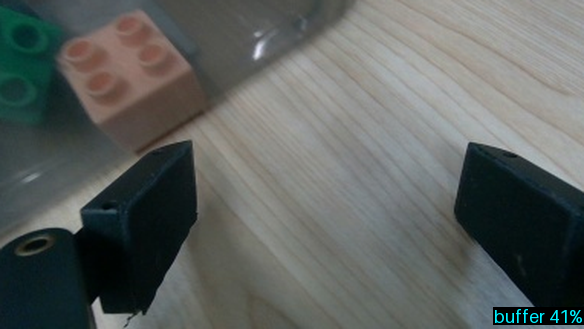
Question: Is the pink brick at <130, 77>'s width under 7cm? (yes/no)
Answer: yes

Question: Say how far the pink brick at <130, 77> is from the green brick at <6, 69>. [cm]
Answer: 3.6

